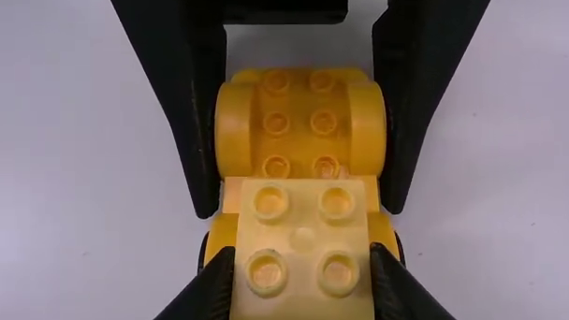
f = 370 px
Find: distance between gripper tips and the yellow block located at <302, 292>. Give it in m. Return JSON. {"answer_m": 0.012}
